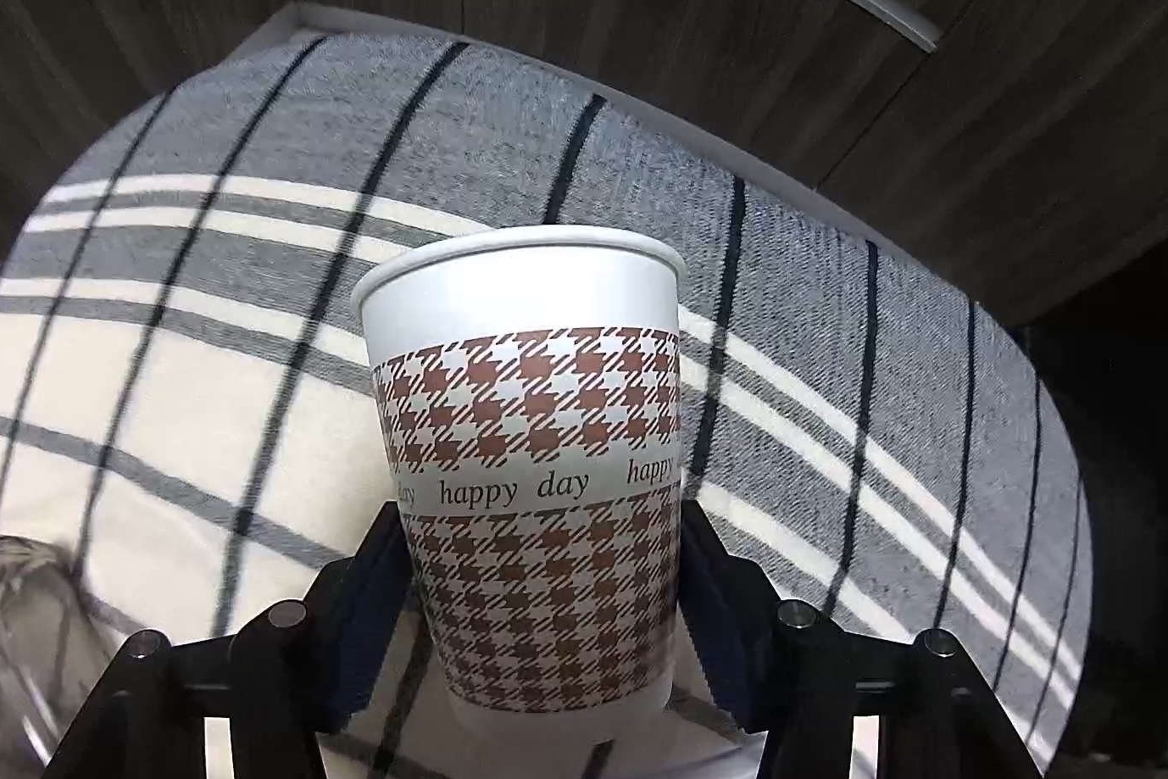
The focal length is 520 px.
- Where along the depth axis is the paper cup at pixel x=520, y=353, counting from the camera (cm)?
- approx. 8.3 cm
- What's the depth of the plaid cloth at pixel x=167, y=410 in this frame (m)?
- approx. 0.138 m
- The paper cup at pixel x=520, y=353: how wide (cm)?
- approx. 5.4 cm
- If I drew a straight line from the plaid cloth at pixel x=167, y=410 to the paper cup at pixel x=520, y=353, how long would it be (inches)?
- approx. 5.2 in
